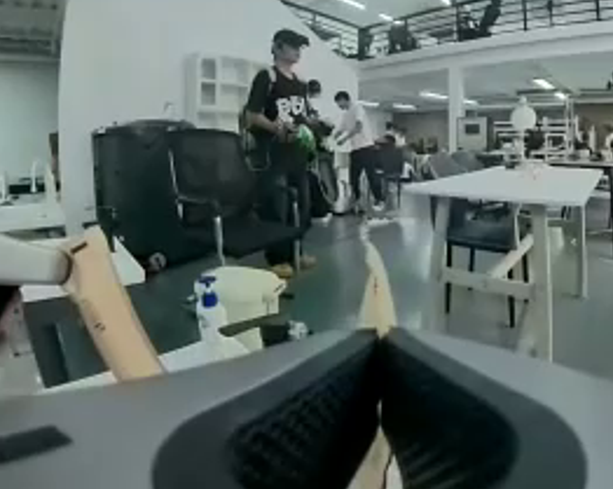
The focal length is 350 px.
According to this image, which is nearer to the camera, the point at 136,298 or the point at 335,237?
the point at 136,298

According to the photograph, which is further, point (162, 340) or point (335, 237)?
point (335, 237)

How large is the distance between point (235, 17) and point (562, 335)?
424.1 cm

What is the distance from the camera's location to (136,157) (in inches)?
93.38

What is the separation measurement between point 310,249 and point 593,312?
2099mm

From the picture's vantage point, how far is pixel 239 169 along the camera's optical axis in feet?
6.769

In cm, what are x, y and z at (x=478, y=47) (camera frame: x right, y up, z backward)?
(273.5, 316.5, -466.5)

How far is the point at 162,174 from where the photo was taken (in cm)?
245.6

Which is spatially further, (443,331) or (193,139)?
(193,139)

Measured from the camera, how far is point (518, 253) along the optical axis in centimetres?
129.7

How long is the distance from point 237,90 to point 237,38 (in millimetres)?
602

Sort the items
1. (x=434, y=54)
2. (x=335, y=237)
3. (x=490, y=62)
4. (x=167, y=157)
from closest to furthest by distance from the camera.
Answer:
(x=167, y=157)
(x=335, y=237)
(x=490, y=62)
(x=434, y=54)

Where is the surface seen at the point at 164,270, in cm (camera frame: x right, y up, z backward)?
(-102.2, -20.4, -262.0)

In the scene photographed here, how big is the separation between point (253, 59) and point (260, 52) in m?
0.149

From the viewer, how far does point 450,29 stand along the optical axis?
5383 mm

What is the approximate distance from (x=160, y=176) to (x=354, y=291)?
60.37 inches

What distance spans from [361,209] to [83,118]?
3040mm

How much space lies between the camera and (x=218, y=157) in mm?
1982

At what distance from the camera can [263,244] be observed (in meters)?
1.645

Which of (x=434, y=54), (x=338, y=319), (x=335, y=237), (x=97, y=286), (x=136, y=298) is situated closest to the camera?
(x=97, y=286)

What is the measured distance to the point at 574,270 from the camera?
6.393ft

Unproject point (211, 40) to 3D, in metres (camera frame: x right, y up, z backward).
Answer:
(-1.109, 2.112, -3.429)

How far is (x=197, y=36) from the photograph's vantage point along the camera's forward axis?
10.845ft
